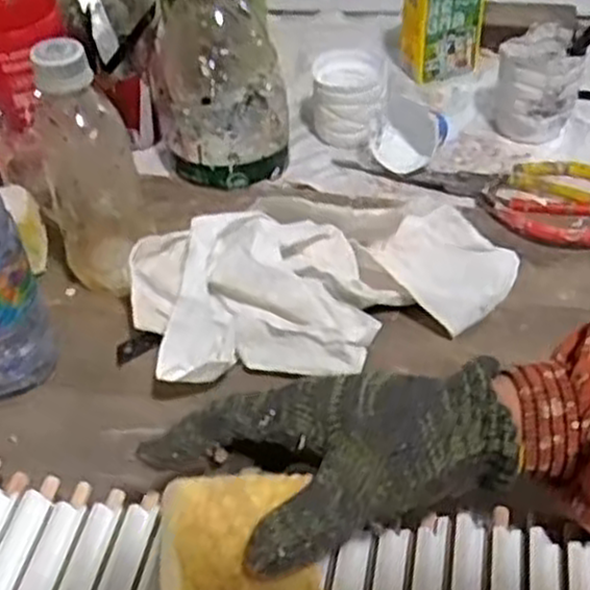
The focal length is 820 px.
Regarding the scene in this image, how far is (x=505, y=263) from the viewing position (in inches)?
21.54

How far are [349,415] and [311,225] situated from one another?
22.4cm

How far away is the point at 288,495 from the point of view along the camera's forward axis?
0.339 m

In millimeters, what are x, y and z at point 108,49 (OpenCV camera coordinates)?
(-152, -200, 703)

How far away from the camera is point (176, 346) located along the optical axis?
19.20 inches

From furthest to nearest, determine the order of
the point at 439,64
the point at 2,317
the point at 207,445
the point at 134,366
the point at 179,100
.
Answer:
the point at 439,64
the point at 179,100
the point at 134,366
the point at 2,317
the point at 207,445

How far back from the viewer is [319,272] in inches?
20.85

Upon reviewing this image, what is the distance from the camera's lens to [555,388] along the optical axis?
0.350m

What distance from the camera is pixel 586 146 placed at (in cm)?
69.4

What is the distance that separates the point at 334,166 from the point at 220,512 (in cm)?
41.0

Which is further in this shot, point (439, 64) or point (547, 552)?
point (439, 64)

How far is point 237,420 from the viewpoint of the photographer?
0.355 meters

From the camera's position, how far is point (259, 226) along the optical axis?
0.523m

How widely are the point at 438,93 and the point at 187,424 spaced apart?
0.497 meters

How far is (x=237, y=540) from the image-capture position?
1.060 feet

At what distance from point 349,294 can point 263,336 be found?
0.066 meters

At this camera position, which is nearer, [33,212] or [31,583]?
[31,583]

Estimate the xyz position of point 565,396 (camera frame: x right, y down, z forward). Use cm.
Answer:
(11.8, 4.4, 34.7)

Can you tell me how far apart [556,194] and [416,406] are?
1.158 ft

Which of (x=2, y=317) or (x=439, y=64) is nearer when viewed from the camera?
(x=2, y=317)

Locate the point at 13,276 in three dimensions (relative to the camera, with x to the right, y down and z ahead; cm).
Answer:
(-15.3, -0.9, 45.9)

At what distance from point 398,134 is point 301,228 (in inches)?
7.11

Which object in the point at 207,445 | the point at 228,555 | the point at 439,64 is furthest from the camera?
the point at 439,64
